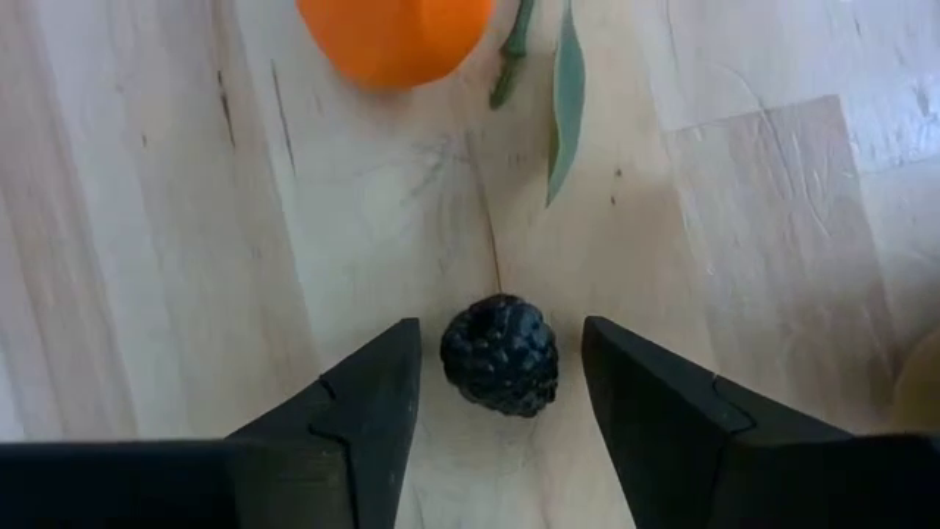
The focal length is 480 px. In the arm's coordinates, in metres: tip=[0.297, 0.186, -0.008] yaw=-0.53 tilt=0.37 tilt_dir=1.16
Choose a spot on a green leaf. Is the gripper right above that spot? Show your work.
Green leaf: pixel (569, 103)
Where the gripper would land: (514, 343)
Error right in the image ≈ 0.012 m
Error up in the image ≈ 0.055 m
Image right, in the arm's axes = (cos(yaw), sin(yaw)) = (cos(-0.53), sin(-0.53)) = (0.863, -0.506)
Image up, in the arm's axes = (-sin(yaw), cos(yaw)) = (0.506, 0.863)
Move = error right × image right + error up × image up = 0.012 × (0.863, -0.506) + 0.055 × (0.506, 0.863) = (0.038, 0.041) m
Target = tip + move = (0.297, 0.186) + (0.038, 0.041) = (0.335, 0.227) m
Length of the move = √(0.038² + 0.041²) = 0.056 m
Lined up (within 0.02 m)? 0.056 ≥ 0.02, so no
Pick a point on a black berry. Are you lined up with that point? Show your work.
Black berry: pixel (500, 354)
Where the gripper would land: (514, 343)
Error right in the image ≈ -0.004 m
Error up in the image ≈ 0.000 m
Image right, in the arm's axes = (cos(yaw), sin(yaw)) = (cos(-0.53), sin(-0.53)) = (0.863, -0.506)
Image up, in the arm's axes = (-sin(yaw), cos(yaw)) = (0.506, 0.863)
Move = error right × image right + error up × image up = -0.004 × (0.863, -0.506) + 0.000 × (0.506, 0.863) = (-0.003, 0.002) m
Target = tip + move = (0.297, 0.186) + (-0.003, 0.002) = (0.294, 0.188) m
Length of the move = √((-0.003)² + 0.002²) = 0.004 m
Lined up (within 0.02 m)? 0.004 < 0.02, so yes
